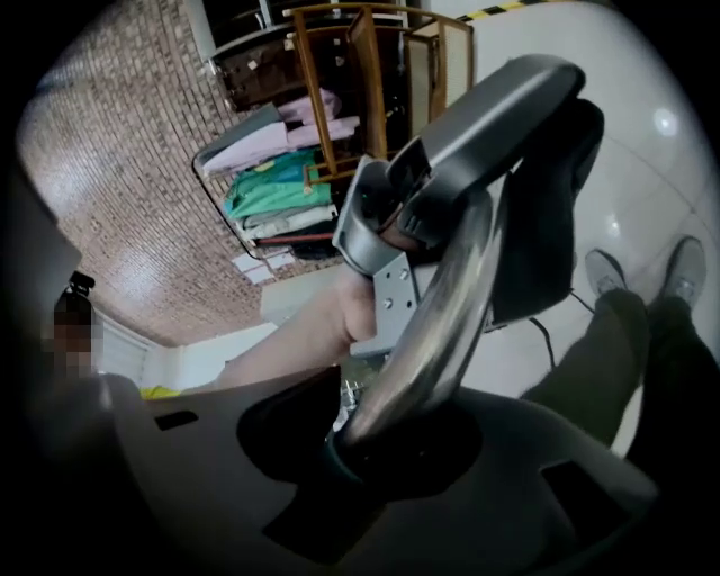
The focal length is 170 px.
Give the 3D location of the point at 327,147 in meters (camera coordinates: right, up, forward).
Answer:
(-0.118, 0.490, 0.496)

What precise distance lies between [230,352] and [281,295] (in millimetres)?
1674

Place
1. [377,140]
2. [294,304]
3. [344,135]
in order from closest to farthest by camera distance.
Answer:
[377,140] → [344,135] → [294,304]

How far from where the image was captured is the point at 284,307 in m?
1.661

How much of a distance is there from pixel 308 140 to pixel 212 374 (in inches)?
131.91

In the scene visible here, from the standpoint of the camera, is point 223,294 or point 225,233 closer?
point 225,233

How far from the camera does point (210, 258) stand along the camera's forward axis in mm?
1348

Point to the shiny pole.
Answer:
(432, 315)

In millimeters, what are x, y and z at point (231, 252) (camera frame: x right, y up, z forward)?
(-1250, 330, 1385)

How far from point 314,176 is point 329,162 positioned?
0.367 meters

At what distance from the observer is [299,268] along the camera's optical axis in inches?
69.88

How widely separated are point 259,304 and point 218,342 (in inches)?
54.30

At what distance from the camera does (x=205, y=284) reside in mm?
1548

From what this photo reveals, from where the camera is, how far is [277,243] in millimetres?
1048

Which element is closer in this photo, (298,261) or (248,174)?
(248,174)

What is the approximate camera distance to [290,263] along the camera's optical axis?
1.695m

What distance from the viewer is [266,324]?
2480 millimetres

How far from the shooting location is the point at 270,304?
1.702 metres
